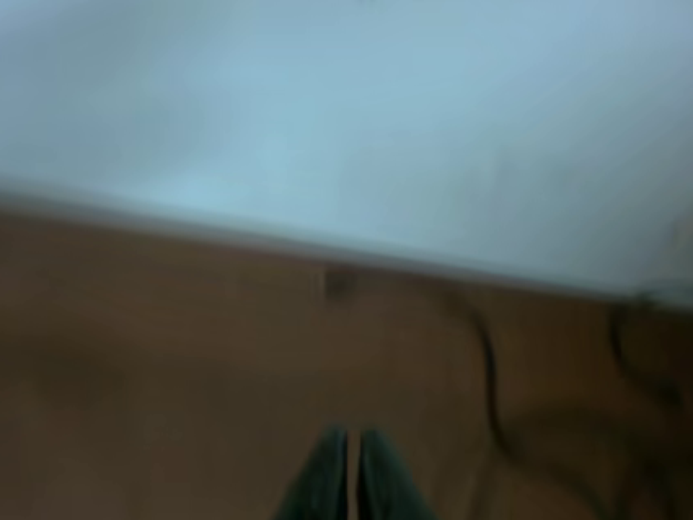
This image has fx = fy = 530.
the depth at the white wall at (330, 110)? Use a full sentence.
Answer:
From where the picture was taken, the white wall at (330, 110) is about 44.3 cm away.
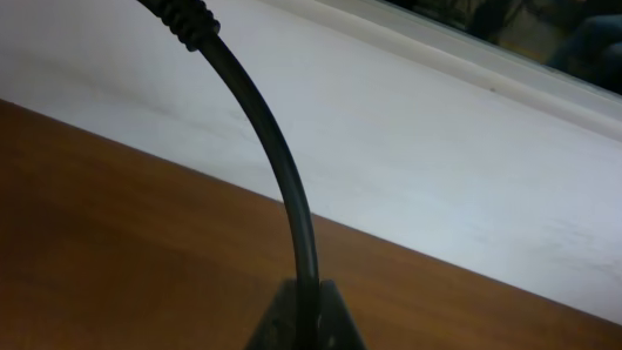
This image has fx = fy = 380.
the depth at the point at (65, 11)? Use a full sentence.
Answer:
From where the picture was taken, the point at (65, 11) is about 50.2 cm away.
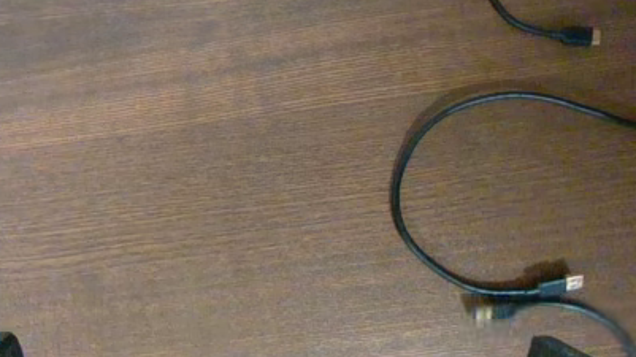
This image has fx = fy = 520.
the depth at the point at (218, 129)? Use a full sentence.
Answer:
From where the picture was taken, the point at (218, 129) is about 40.5 cm away.
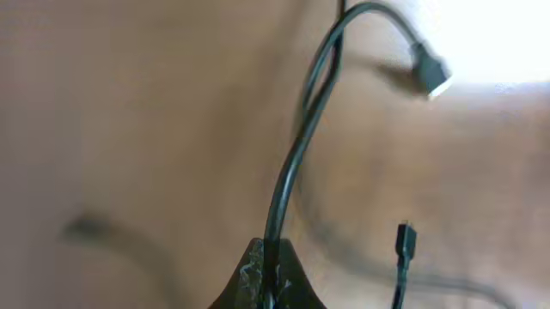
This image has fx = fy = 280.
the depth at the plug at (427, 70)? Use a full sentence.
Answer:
From where the picture was taken, the plug at (427, 70) is about 23.1 cm away.
